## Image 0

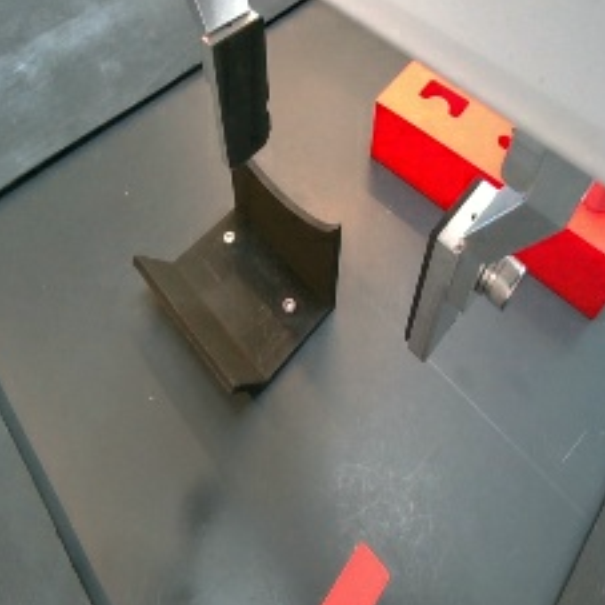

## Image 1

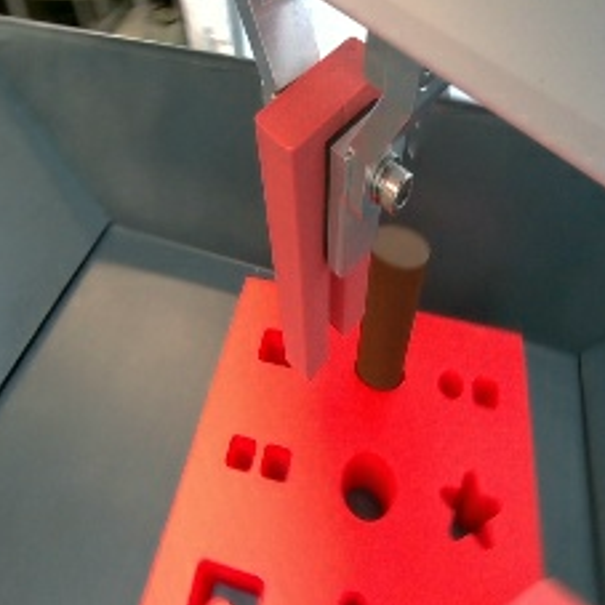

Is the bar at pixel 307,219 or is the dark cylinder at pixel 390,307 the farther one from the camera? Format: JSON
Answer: {"answer": "dark cylinder"}
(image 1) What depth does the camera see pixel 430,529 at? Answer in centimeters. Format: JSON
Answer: {"answer_cm": 25.9}
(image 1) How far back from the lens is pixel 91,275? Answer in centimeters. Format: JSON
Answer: {"answer_cm": 43.1}
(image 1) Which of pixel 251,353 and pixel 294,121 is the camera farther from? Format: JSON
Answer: {"answer": "pixel 251,353"}
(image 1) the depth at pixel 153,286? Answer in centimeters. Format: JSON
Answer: {"answer_cm": 42.2}
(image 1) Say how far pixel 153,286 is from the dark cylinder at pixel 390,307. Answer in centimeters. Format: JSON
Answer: {"answer_cm": 26.8}
